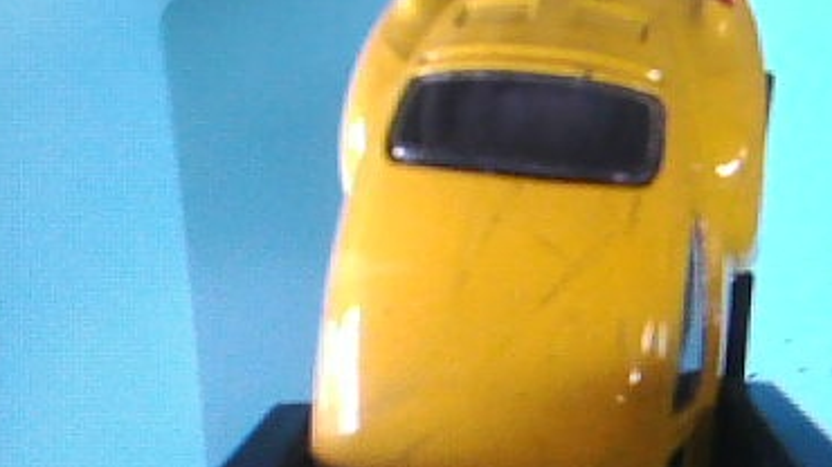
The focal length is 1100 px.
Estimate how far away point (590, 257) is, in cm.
9.5
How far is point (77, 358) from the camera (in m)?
0.295
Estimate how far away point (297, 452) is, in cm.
9.9
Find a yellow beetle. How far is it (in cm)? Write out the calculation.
Pixel: (554, 129)
Edges: (322, 324), (723, 361)
Span in pixels = √((723 − 322)² + (361 − 324)²) = 403 px
True span ≈ 3.8 cm
Depth = focal length × true span ÷ span in pixels = 1100 × 3.8 ÷ 403 = 10.4 cm
